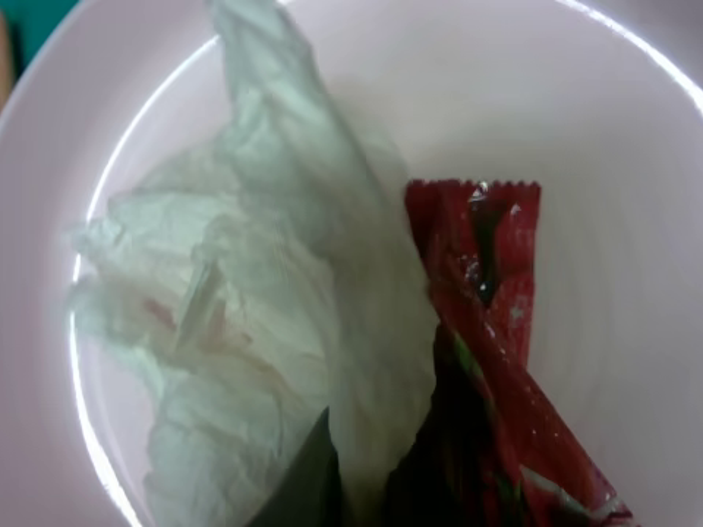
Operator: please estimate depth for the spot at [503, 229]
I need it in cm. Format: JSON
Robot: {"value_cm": 10.2}
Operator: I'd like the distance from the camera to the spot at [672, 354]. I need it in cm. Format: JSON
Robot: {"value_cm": 10.1}
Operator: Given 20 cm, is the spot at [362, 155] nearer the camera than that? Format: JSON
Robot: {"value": true}
